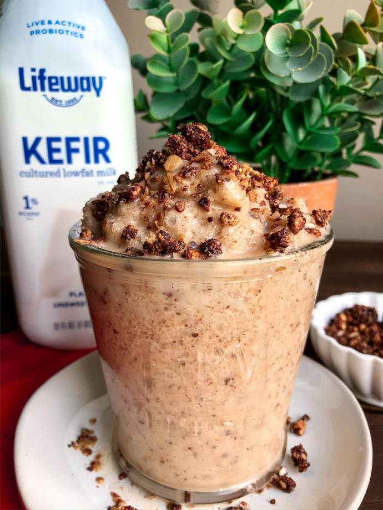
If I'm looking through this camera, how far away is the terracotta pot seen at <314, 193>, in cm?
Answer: It's about 35.9 cm away.
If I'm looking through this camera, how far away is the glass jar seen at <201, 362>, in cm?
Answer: It's about 23.3 cm away.
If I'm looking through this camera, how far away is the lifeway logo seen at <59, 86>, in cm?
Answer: It's about 32.1 cm away.
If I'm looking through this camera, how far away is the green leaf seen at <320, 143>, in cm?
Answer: It's about 34.1 cm away.
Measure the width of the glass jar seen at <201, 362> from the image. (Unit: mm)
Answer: About 94 mm, judging by the image.
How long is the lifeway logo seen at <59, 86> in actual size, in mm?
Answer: 43 mm or so.
